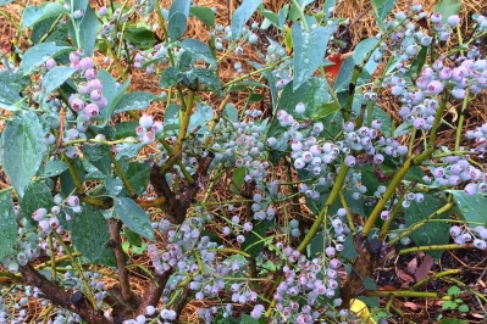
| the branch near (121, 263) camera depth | 73.6 centimeters |
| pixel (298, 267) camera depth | 69.8 centimeters |
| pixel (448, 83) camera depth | 56.4 centimeters |
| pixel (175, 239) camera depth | 73.5 centimeters |
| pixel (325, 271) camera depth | 67.9 centimeters |
